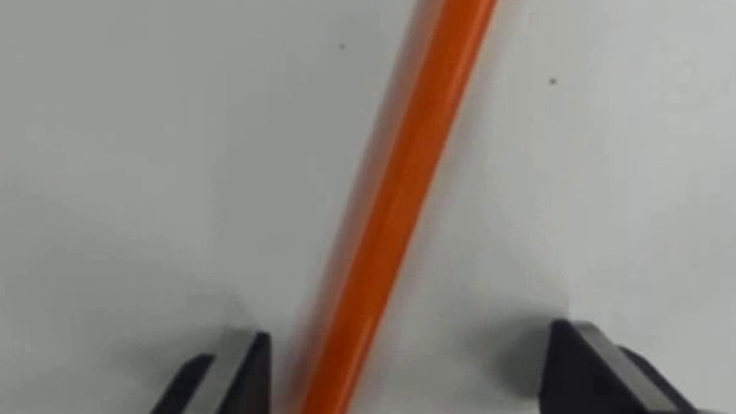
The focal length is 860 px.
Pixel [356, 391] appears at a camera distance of 16.7 cm.
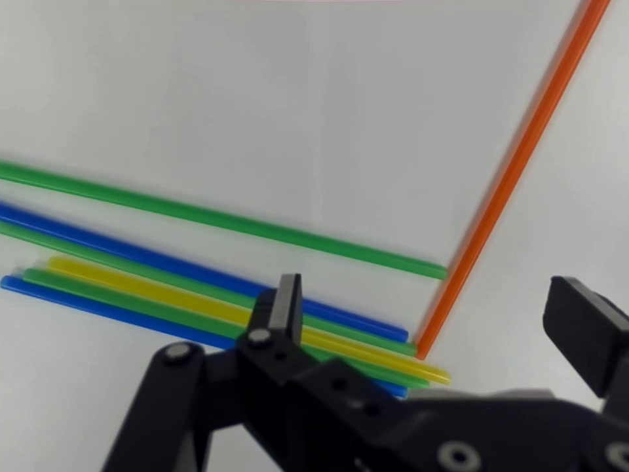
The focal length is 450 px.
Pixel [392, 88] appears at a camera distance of 23.0 cm.
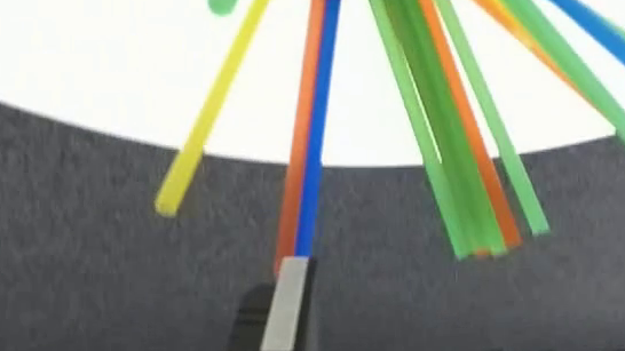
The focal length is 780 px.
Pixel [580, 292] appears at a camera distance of 311.0 cm.
